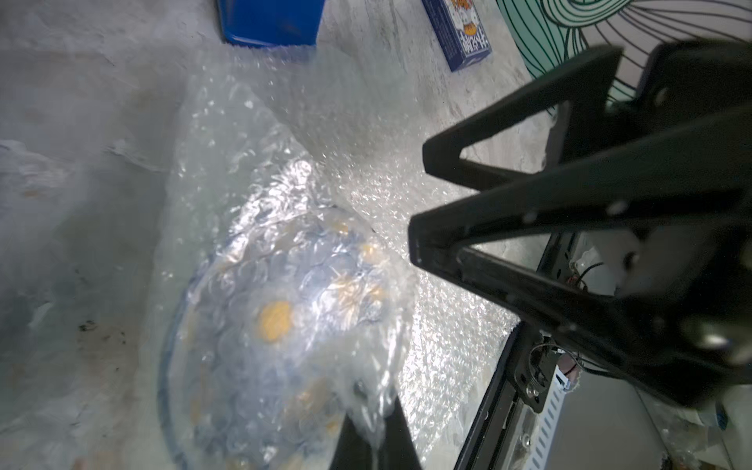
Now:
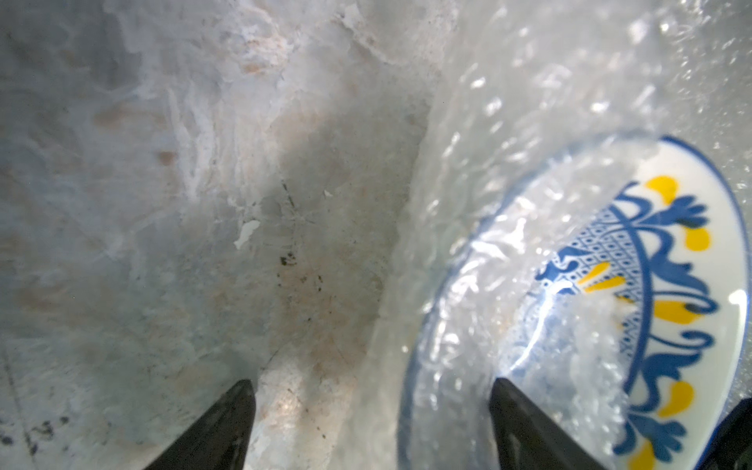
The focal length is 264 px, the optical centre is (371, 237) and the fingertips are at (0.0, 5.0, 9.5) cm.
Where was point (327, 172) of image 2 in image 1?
[116, 252]
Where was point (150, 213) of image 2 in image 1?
out of view
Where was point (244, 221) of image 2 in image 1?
[37, 306]
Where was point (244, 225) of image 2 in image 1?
[37, 308]
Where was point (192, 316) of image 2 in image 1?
out of view
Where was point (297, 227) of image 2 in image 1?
[93, 299]
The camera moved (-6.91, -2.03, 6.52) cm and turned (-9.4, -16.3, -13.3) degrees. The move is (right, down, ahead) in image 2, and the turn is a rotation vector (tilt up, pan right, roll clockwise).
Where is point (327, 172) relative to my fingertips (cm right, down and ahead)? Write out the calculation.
In image 1: (116, 252)
Lens distortion: small
With the camera's turn undone = (116, 252) rotated by (9.4, 16.3, 13.3) degrees = (236, 169)
Disparity in x = 236 − 327 = -91 px
Pixels from centre = 236 − 371 = -135 px
Depth = (focal length × move right − pixels from centre × move ahead) ÷ disparity = (264 × (-6.91) − (-135) × 6.52) ÷ (-91) = (-1824.24 − (-880.2)) ÷ (-91) = -944.04 ÷ (-91) = 10.4 cm
Right of the camera = (x − centre x) × depth ÷ focal length = (327 − 371) × 10.4 ÷ 264 = -1.7 cm
Down from the camera = (y − centre y) × depth ÷ focal length = (172 − 237) × 10.4 ÷ 264 = -2.6 cm
From the fingertips = (right, down, depth) − fingertips = (-1.7, -2.6, 10.4) − (0.0, 5.0, 9.5) = (-1.7, -7.6, 0.9) cm
Would closing now pinch that exact spot? no
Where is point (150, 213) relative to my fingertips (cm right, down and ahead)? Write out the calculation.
In image 1: out of view, so can't triangulate
Depth ≈ 8.9 cm
Right of the camera = (x − centre x) × depth ÷ focal length = (150 − 371) × 8.9 ÷ 264 = -7.5 cm
Down from the camera = (y − centre y) × depth ÷ focal length = (213 − 237) × 8.9 ÷ 264 = -0.8 cm
From the fingertips = (right, down, depth) − fingertips = (-7.5, -0.8, 8.9) − (0.0, 5.0, 9.5) = (-7.5, -5.8, -0.6) cm
Would closing now pinch that exact spot? no
